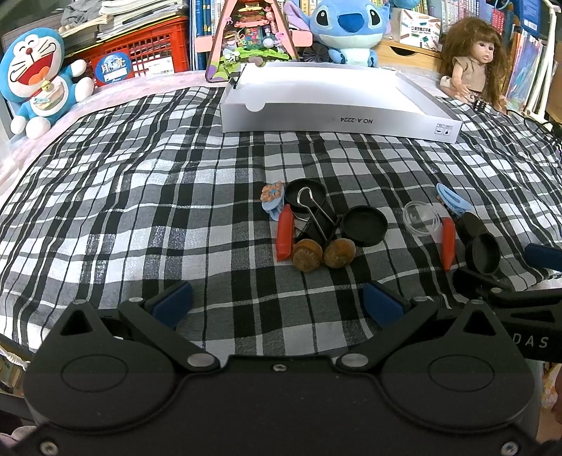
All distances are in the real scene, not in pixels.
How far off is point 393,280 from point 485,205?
0.503 ft

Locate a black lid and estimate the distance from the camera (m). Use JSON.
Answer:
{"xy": [365, 225], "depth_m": 0.181}

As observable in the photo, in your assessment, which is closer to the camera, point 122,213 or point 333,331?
point 333,331

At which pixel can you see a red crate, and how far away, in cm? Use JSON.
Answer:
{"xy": [141, 60], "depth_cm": 44.7}

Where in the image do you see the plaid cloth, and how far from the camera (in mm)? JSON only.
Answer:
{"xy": [141, 210], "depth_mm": 185}

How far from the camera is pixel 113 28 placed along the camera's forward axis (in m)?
0.360

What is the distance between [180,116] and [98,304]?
24.6cm

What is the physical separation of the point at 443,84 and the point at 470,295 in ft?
1.796

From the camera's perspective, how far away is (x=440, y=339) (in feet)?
0.196

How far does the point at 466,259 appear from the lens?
15.8cm

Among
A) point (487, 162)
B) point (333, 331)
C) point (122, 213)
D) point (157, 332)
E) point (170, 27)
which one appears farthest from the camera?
point (170, 27)

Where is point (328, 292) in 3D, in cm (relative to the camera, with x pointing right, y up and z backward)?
(2.9, -4.2, -14.9)

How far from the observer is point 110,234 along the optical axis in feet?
0.567

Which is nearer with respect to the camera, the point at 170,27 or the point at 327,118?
the point at 327,118

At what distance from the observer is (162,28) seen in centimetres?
39.7

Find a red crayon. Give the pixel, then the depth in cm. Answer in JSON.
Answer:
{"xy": [285, 235], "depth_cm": 16.7}

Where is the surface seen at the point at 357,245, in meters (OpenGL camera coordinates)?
(0.053, -0.016, -0.173)

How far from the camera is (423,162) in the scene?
0.806ft

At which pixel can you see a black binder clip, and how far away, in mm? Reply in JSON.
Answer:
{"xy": [316, 218], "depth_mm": 187}

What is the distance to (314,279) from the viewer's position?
0.510 ft

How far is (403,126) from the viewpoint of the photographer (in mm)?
266

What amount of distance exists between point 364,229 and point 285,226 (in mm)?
56
